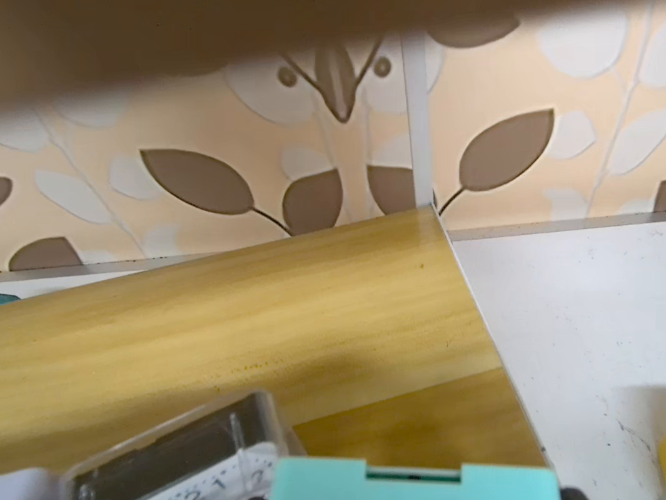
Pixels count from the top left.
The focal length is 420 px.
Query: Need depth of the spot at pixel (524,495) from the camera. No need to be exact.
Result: Estimated at 7 centimetres.
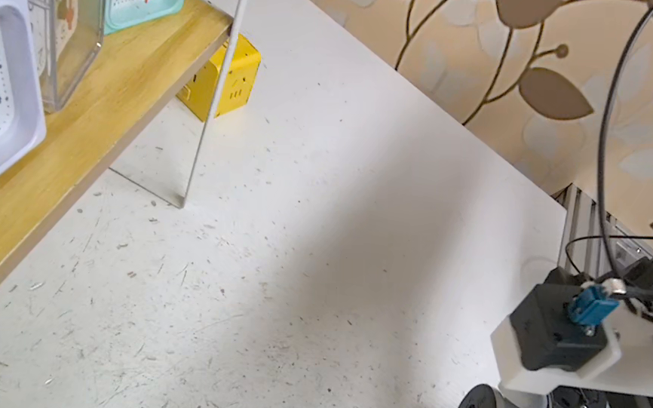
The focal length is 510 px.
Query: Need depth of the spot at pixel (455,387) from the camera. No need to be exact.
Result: Estimated at 43 centimetres.
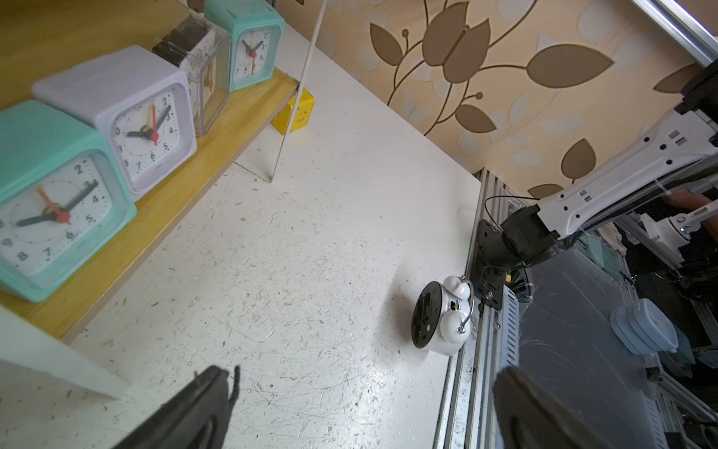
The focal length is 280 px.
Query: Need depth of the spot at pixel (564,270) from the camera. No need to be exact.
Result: Estimated at 68 centimetres.
